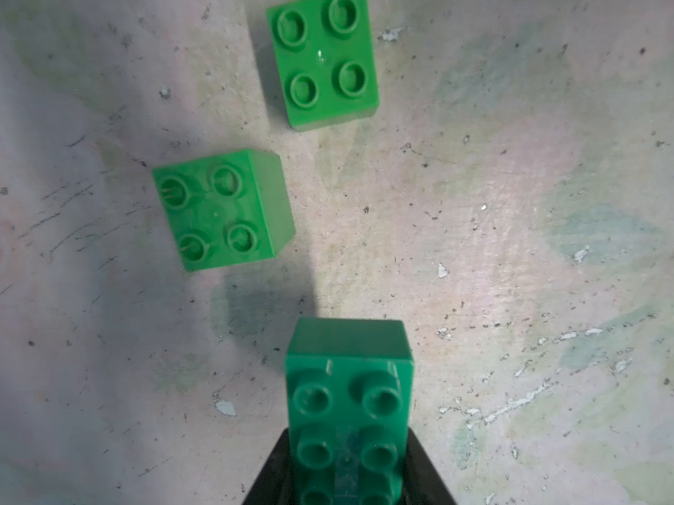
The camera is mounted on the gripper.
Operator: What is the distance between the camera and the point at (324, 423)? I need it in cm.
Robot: 7.2 cm
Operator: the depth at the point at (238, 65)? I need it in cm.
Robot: 11.1 cm
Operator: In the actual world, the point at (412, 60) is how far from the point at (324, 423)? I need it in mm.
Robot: 117 mm
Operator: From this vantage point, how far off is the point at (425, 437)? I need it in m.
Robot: 0.153 m
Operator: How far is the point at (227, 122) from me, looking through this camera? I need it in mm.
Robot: 117 mm
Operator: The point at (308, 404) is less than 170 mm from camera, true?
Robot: yes
